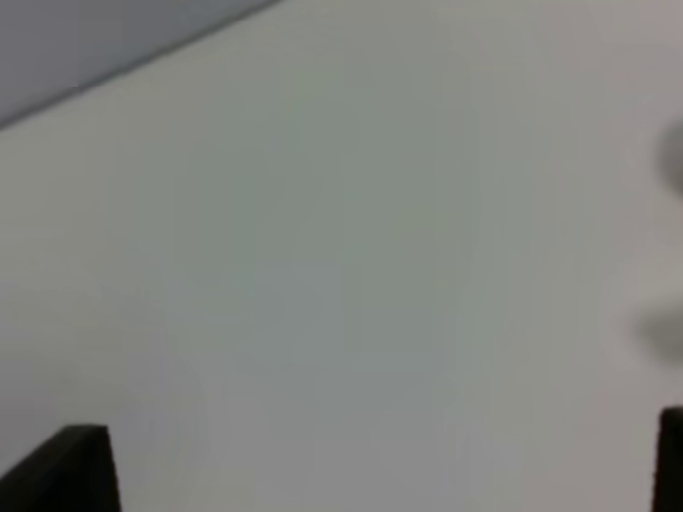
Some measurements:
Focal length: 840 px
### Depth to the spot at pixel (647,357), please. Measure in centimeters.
approx. 45.0 cm

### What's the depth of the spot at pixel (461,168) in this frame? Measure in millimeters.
approx. 509 mm

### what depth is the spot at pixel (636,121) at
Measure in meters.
approx. 0.494 m

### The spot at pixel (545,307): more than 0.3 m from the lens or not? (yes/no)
yes

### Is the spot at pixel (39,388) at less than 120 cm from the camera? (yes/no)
yes

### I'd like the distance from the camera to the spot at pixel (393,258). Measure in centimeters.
approx. 49.9 cm

